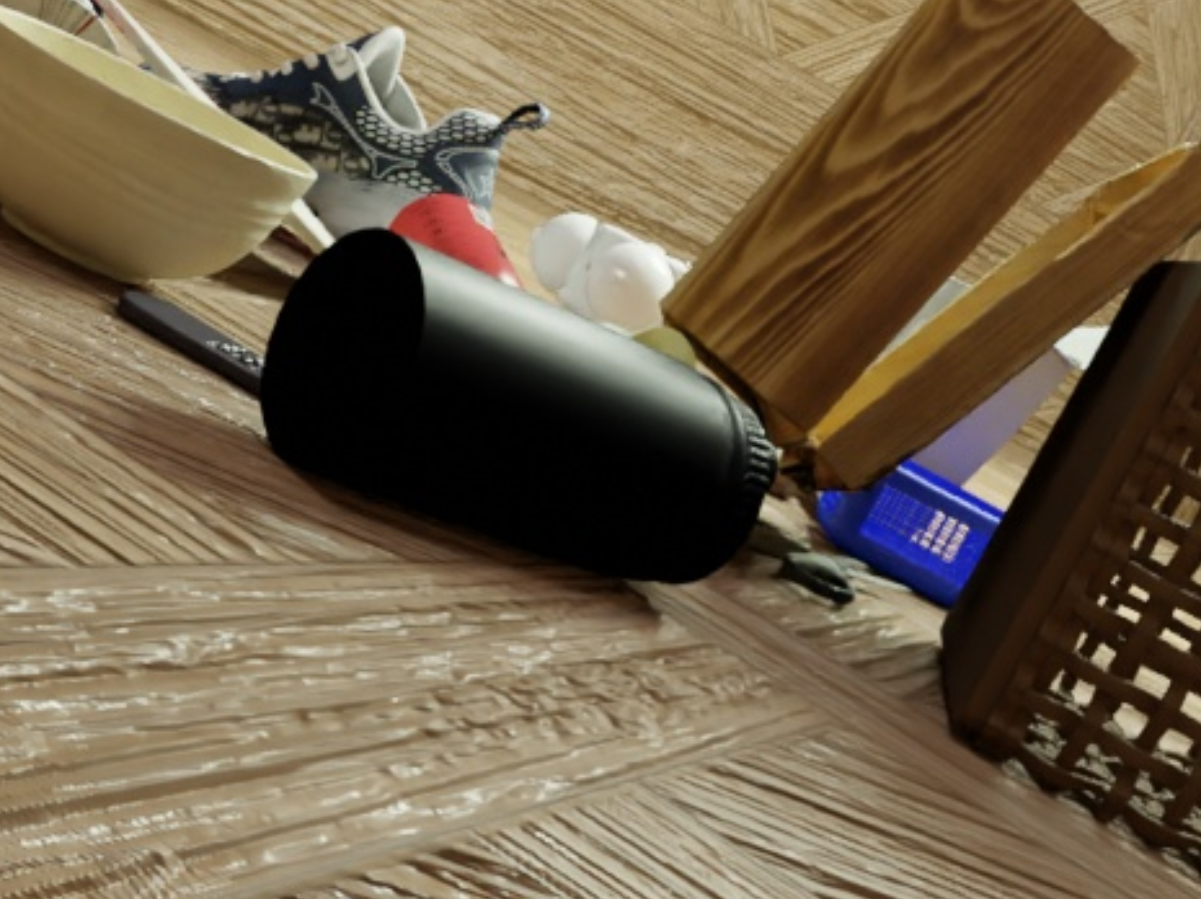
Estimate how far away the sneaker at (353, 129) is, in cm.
138.0
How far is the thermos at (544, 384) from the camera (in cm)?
85.9
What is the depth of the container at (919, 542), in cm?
134.7
